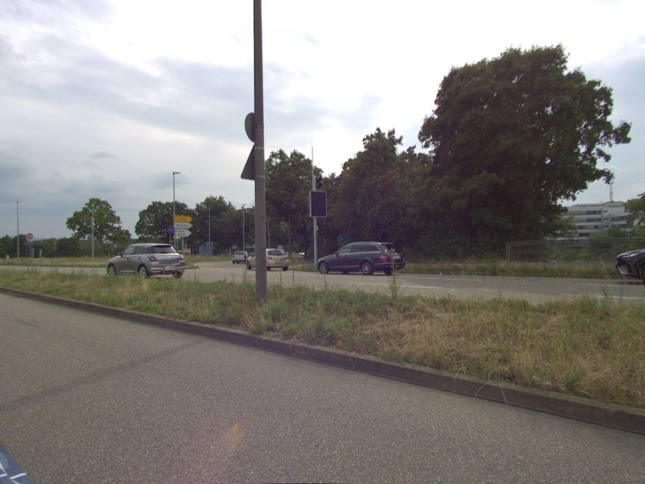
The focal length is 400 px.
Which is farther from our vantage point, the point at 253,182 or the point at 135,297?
the point at 135,297

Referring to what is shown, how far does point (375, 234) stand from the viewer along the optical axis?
97.2 ft

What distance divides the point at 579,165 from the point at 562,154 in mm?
1596

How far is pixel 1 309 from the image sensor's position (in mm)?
10834

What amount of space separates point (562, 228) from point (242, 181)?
25.3 meters

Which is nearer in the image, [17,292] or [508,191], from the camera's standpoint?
[17,292]

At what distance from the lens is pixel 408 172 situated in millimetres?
33466

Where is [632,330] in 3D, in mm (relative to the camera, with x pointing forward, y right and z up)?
(4880, 3614, -1001)

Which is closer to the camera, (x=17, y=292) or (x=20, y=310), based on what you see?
(x=20, y=310)

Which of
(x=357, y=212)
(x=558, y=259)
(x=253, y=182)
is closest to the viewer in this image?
(x=253, y=182)

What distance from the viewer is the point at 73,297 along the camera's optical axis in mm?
11356

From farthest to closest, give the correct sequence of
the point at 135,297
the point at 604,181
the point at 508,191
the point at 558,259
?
the point at 508,191 → the point at 604,181 → the point at 558,259 → the point at 135,297

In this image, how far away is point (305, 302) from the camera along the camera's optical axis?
8029 mm

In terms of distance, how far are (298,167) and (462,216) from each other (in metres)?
20.6

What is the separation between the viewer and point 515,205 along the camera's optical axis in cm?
2584

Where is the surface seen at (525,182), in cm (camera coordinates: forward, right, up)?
(2131, 1047, 298)

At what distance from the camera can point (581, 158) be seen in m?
22.9

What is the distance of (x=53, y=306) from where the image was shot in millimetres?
10724

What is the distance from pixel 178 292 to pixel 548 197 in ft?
75.4

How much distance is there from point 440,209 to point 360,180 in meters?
8.75

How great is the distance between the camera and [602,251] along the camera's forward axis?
61.7ft

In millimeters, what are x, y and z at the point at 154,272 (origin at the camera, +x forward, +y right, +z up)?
(14943, -6365, -1135)

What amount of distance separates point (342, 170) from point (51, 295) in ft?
105
